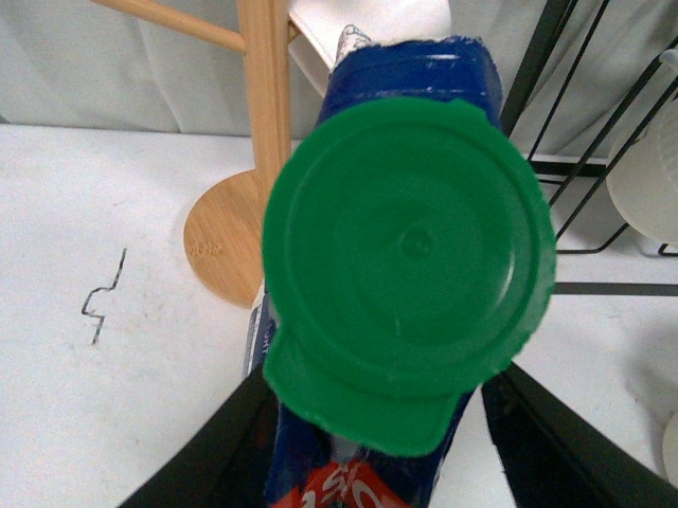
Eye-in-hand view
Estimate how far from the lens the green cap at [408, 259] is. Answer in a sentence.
From the look of it, the green cap at [408, 259] is 5.6 cm from the camera.

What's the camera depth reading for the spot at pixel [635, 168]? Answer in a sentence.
From the look of it, the spot at pixel [635, 168] is 23.3 cm from the camera.

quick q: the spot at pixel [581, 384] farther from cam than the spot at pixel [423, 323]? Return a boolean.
True

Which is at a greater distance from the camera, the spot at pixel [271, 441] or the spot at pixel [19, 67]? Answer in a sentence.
Of the two, the spot at pixel [271, 441] and the spot at pixel [19, 67], the farther is the spot at pixel [19, 67].

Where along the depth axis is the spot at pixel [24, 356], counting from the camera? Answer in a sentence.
The camera depth at the spot at pixel [24, 356] is 24.0 cm.

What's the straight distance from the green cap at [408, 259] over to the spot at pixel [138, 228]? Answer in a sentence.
The 3D distance between the green cap at [408, 259] and the spot at pixel [138, 228] comes to 29.3 cm.

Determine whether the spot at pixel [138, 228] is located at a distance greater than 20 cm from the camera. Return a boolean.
True

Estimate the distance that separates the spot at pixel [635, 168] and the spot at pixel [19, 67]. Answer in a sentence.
Measured point to point, the spot at pixel [635, 168] and the spot at pixel [19, 67] are 40.7 cm apart.

